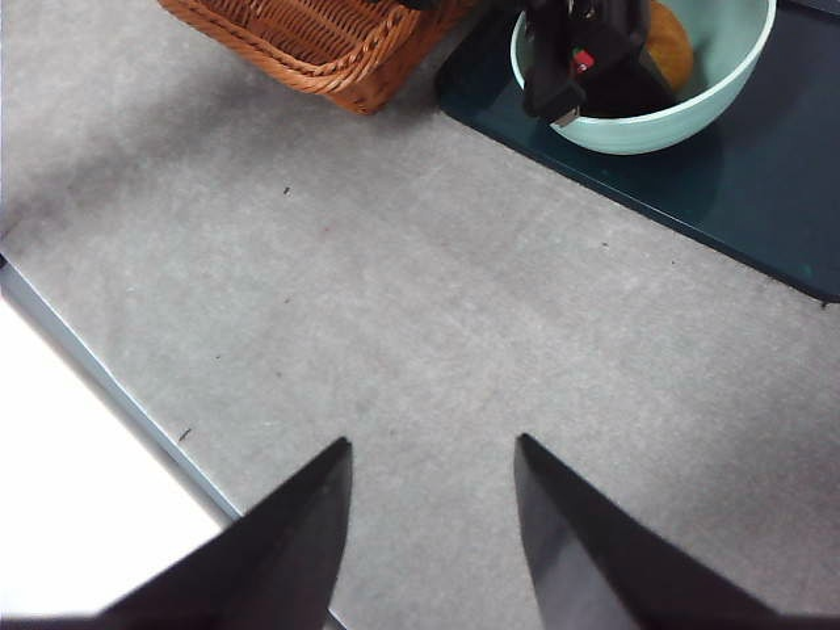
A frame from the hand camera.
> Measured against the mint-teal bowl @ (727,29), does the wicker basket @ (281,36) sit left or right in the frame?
left
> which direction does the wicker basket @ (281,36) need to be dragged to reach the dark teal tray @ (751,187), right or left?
right
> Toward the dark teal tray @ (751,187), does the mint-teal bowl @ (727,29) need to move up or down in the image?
down
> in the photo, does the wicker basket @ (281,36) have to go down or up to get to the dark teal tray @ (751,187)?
down
